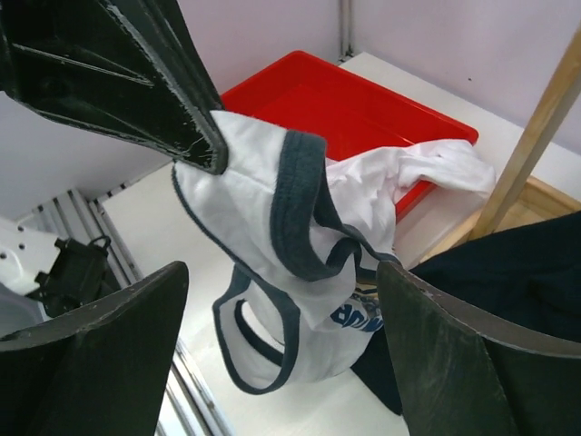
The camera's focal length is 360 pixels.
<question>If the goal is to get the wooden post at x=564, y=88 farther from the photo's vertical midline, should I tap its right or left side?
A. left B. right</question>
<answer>A</answer>
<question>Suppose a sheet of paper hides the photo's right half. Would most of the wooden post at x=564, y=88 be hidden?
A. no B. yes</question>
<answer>B</answer>
